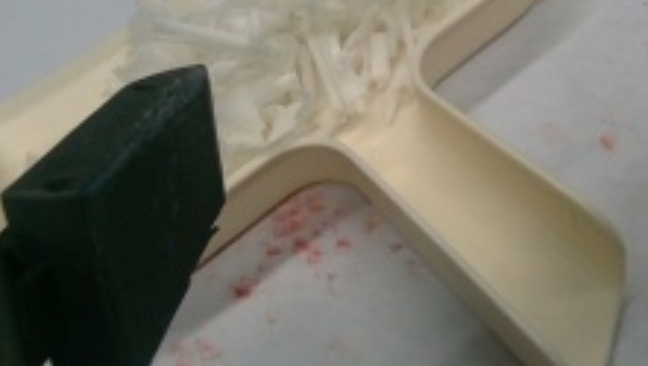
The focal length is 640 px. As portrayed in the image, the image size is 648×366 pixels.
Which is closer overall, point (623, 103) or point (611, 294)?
point (611, 294)

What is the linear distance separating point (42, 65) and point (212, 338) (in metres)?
0.13

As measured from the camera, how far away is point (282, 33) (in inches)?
6.47

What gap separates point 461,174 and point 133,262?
9.3 centimetres

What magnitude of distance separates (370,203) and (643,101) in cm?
7.2

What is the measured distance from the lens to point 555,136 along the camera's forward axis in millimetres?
150

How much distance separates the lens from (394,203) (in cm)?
14.6

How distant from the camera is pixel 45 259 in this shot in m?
0.07

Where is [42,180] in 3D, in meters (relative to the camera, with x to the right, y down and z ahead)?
(-0.031, 0.000, 0.075)

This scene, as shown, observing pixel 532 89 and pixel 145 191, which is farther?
pixel 532 89

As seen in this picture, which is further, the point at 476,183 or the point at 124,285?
the point at 476,183

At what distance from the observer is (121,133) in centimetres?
8.4

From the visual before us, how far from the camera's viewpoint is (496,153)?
5.87 inches

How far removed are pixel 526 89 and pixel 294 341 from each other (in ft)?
0.28

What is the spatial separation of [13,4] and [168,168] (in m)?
0.21

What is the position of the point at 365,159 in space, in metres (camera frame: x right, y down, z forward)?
(0.011, -0.006, 0.165)

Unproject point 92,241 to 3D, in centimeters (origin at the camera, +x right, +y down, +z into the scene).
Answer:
(-2.4, 0.6, 7.3)

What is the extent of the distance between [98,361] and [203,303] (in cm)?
8.0

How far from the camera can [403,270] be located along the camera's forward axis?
14.5 centimetres

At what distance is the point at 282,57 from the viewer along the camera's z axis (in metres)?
0.17

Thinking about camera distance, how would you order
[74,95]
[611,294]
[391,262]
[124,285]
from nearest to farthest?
[124,285] < [611,294] < [391,262] < [74,95]

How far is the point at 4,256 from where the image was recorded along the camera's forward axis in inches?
2.97

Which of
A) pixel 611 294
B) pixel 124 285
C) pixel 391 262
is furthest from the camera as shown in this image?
pixel 391 262
